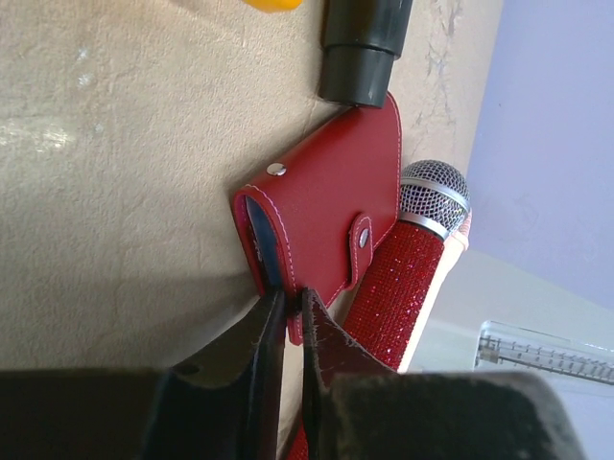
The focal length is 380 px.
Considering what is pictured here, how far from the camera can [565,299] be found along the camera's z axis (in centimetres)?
30.8

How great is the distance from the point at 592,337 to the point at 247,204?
0.30 metres

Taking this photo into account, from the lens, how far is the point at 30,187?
0.08m

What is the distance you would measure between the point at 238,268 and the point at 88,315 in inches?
2.11

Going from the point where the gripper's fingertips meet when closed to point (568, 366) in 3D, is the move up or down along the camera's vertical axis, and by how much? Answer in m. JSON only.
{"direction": "down", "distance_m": 0.082}

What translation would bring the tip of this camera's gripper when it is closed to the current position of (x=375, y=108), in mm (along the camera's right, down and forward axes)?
(34, -76, 8)

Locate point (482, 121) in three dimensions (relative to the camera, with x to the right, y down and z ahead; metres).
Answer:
(0.205, -0.136, 0.451)

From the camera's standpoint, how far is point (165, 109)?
3.90 inches

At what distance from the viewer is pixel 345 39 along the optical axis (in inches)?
5.44

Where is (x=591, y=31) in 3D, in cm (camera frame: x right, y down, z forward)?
(29.5, -21.4, 39.2)

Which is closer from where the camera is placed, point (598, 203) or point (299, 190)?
point (299, 190)

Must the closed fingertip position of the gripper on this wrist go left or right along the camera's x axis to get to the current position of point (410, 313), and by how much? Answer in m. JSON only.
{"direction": "right", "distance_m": 0.063}

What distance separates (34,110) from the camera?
0.07 metres

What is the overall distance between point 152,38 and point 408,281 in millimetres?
170

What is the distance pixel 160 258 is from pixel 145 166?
2.7 cm

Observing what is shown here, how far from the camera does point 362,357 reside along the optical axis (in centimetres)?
8.1

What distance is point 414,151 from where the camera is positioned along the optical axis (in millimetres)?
277

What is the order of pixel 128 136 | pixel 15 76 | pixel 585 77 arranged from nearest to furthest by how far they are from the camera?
pixel 15 76 < pixel 128 136 < pixel 585 77

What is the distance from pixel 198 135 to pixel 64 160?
1.47 inches

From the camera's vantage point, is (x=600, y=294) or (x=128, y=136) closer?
(x=128, y=136)

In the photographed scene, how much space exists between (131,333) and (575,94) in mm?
486

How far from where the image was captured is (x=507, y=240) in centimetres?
45.7

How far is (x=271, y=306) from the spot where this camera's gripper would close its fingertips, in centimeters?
3.0

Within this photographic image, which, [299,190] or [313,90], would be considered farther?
[313,90]

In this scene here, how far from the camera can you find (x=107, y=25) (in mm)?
83

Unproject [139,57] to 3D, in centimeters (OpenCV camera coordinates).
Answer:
(-4.2, -4.3, 9.0)

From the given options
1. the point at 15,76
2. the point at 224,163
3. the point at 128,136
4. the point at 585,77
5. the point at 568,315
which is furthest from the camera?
the point at 585,77
